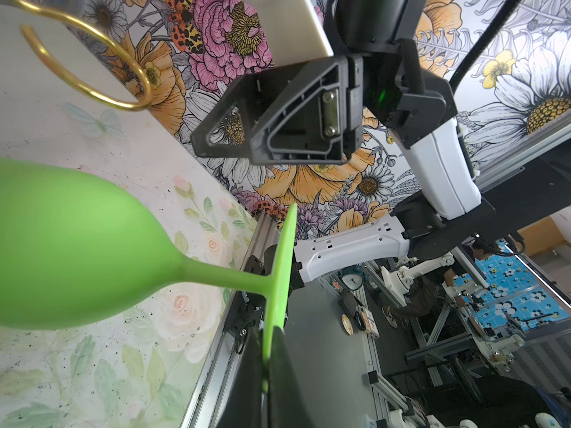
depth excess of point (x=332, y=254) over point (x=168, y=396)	12 centimeters
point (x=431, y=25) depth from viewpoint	54 centimeters
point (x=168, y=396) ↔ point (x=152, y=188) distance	34 centimeters
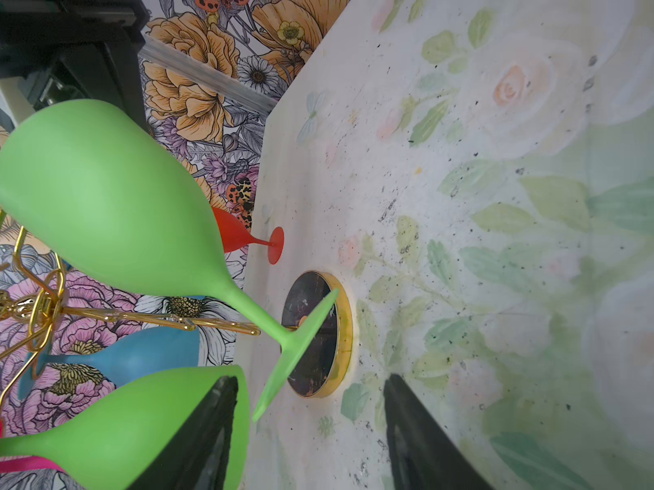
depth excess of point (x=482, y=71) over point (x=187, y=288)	12 centimeters
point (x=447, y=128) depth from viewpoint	28 centimeters
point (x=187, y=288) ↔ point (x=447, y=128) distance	27 centimeters
